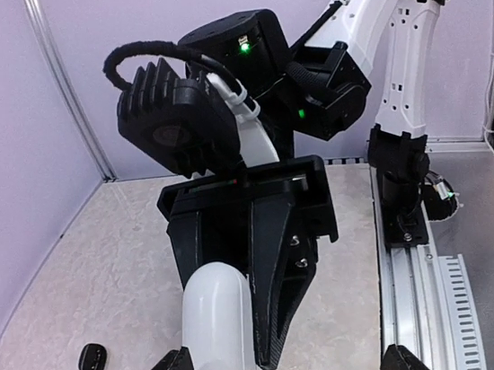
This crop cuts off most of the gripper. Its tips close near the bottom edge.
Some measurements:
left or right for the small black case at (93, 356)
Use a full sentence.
Measured against the claw, the small black case at (93, 356) lies left.
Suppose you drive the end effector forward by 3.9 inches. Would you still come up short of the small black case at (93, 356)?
yep
